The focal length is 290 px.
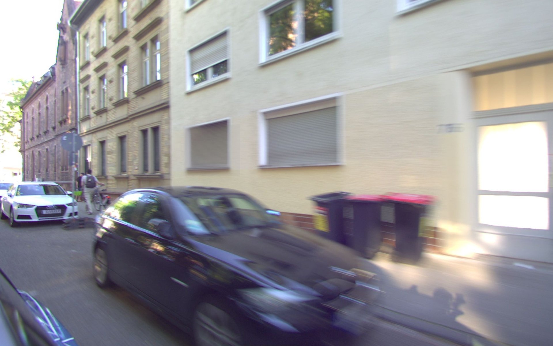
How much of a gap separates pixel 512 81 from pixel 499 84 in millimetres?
213

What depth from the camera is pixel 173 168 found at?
10.7m

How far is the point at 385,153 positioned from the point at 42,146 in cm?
3159

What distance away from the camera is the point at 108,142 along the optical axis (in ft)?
51.0

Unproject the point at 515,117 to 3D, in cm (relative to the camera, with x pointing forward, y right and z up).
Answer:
(459, 390, 85)

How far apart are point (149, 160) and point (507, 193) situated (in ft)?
38.2

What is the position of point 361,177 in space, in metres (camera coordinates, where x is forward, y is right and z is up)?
(5.87, 1.82, -0.10)

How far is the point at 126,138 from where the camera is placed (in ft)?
47.0

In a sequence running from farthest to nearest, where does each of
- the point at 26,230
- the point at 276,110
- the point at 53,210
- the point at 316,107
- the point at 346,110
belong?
the point at 53,210 → the point at 26,230 → the point at 276,110 → the point at 316,107 → the point at 346,110

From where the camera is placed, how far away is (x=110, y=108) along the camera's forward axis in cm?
1541

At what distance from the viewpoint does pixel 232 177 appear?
8.49m

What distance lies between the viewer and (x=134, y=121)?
13169 mm

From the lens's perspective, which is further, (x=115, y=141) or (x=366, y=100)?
(x=115, y=141)

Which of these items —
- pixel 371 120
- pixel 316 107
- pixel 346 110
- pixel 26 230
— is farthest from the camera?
pixel 26 230

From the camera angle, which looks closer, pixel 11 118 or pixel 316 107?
pixel 316 107

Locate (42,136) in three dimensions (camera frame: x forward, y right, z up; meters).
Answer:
(26.78, -21.37, 3.21)

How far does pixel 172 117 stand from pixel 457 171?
934 centimetres

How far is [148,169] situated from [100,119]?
6739mm

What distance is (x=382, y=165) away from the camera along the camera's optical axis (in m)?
5.59

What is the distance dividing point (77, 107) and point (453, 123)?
2171cm

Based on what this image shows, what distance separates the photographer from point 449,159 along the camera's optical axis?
4.84 m

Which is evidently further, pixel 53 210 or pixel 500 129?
pixel 53 210

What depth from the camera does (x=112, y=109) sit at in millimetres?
15182
